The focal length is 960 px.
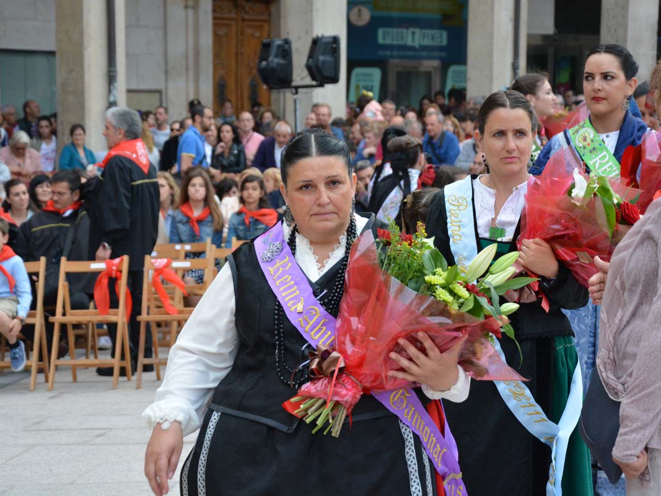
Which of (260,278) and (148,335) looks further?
(148,335)

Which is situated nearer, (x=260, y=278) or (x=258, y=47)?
(x=260, y=278)

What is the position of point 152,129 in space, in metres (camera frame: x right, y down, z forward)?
(-2.93, -1.96, 15.87)

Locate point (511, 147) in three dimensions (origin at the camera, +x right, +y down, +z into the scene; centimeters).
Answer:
(72, -40, 385)

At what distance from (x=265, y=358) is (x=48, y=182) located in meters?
7.16

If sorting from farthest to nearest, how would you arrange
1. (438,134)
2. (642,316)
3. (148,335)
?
(438,134)
(148,335)
(642,316)

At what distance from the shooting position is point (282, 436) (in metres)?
2.71

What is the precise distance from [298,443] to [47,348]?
20.8 ft

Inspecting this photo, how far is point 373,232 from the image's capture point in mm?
2986

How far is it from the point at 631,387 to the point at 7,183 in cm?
803

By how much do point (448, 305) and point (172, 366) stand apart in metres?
0.91

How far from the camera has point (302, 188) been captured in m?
2.91

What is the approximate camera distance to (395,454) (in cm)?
271

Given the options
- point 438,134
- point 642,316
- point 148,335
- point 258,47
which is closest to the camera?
point 642,316

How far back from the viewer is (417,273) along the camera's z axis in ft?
8.68

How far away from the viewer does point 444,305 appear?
260 cm

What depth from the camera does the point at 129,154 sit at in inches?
341

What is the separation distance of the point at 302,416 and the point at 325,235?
560 mm

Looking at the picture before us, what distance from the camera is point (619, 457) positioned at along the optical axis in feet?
8.25

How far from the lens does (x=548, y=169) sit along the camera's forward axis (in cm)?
358

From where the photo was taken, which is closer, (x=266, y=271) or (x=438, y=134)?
(x=266, y=271)

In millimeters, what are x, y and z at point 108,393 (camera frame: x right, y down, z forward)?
(-1799, 1175, 7783)

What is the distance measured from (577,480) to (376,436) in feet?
4.85
